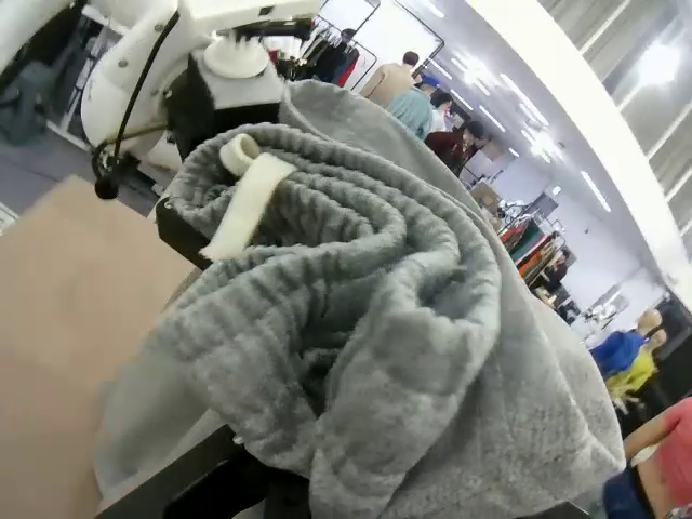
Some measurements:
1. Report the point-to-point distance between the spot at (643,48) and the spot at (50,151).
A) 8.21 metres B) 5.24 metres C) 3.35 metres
B
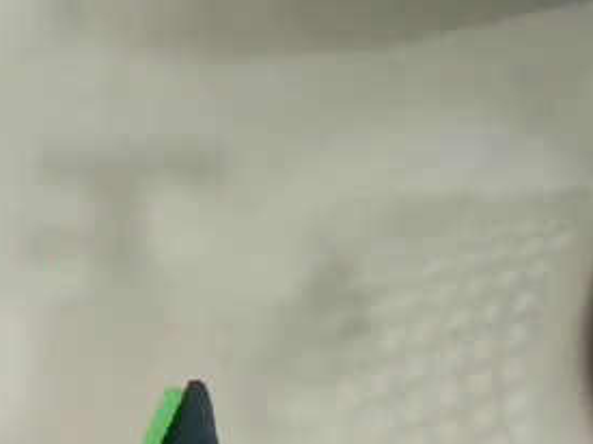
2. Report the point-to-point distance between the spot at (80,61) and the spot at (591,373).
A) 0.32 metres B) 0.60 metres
A
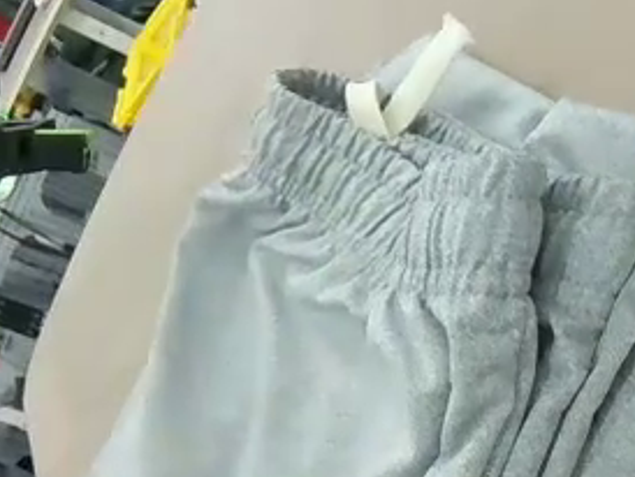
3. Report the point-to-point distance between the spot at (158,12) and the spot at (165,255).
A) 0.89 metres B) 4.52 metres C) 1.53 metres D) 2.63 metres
C
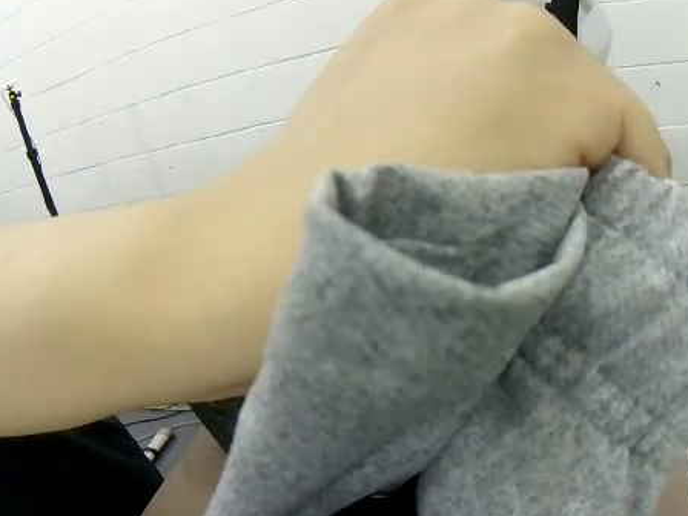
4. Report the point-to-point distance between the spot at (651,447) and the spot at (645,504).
0.01 metres.
